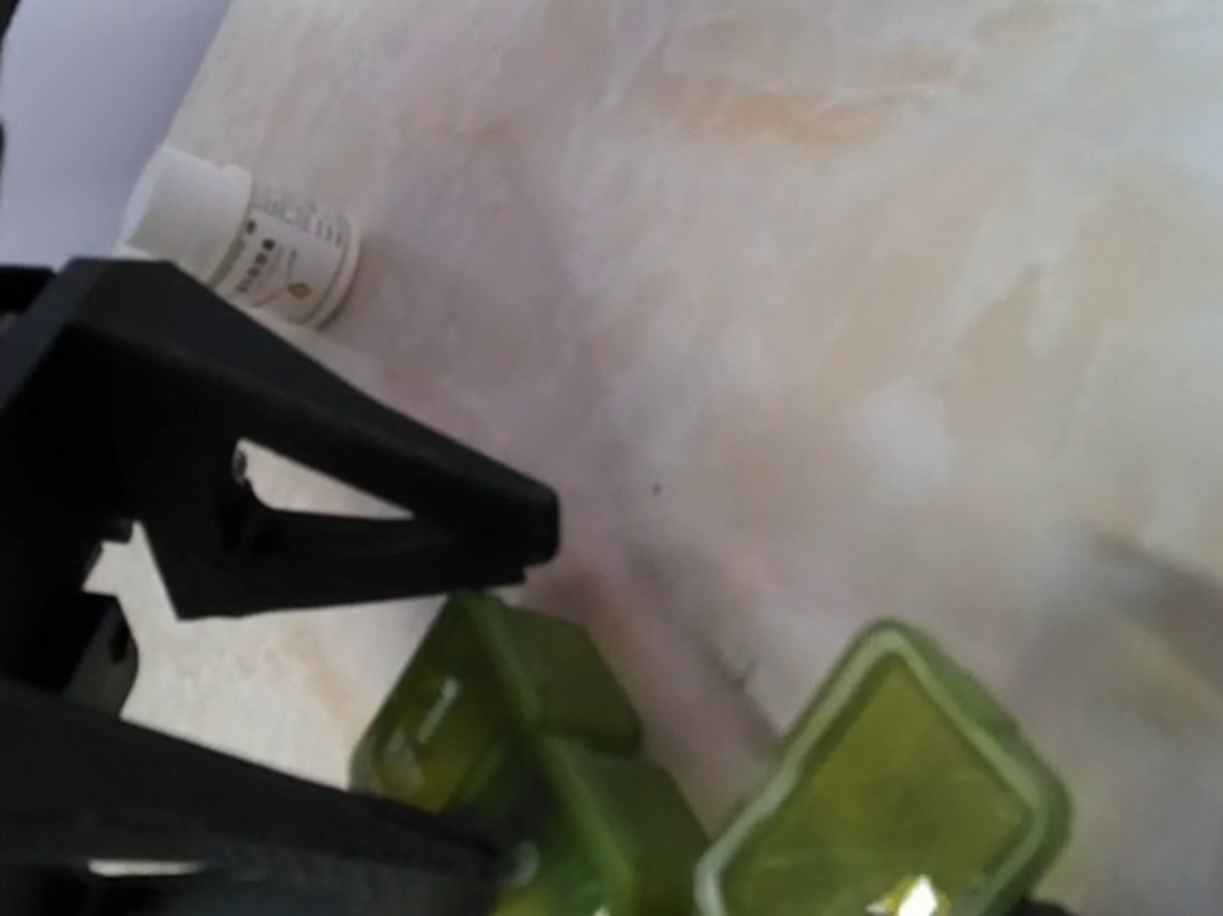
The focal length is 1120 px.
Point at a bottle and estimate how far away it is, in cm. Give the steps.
Location: (275, 255)
Edges: (135, 187), (350, 287)
Apparent size = sqrt((350 - 135)**2 + (287 - 187)**2) = 237 px
True size ~ 6.3 cm
Distance = focal length * true size / apparent size = 1120 * 6.3 / 237 = 29.8 cm
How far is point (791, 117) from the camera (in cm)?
17.9
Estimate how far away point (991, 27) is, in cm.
15.1
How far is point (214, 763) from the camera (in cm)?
11.8
